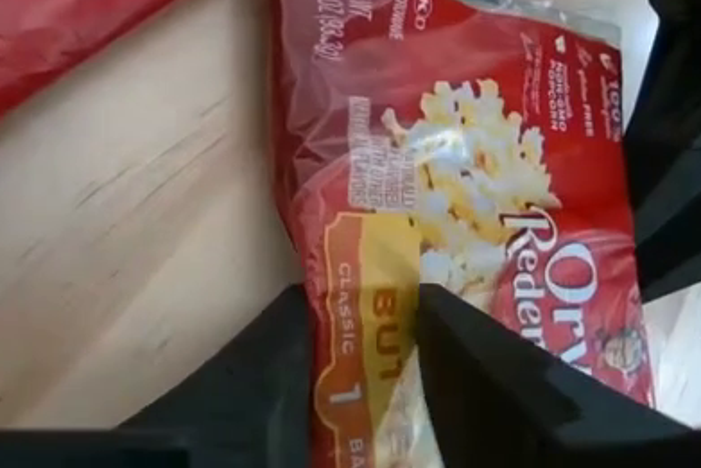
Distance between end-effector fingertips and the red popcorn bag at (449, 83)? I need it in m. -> 0.043 m
